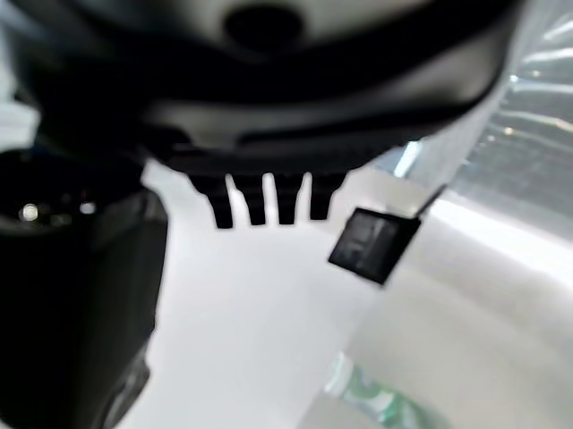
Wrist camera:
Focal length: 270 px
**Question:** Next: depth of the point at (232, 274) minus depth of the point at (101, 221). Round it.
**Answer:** roughly 83 centimeters

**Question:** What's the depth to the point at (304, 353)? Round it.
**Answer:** roughly 86 centimeters

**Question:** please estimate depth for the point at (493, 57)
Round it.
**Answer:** roughly 5 centimeters

